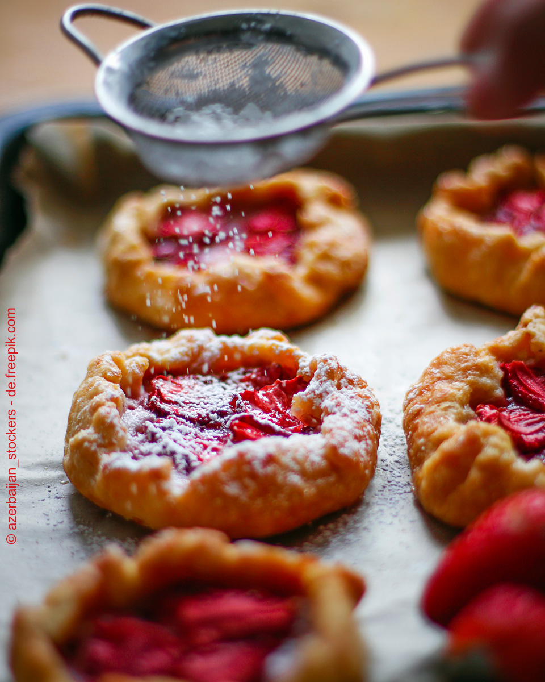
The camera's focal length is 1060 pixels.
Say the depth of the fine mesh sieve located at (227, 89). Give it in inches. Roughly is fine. 14 inches.
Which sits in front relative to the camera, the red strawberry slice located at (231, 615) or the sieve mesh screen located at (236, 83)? The red strawberry slice.
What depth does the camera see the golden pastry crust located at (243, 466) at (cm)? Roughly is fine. 32 centimetres.
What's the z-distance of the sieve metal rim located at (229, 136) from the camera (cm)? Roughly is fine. 32 centimetres.
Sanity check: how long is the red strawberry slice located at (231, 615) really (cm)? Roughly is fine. 3 centimetres.
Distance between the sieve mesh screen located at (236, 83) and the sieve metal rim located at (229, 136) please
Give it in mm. 55 millimetres.
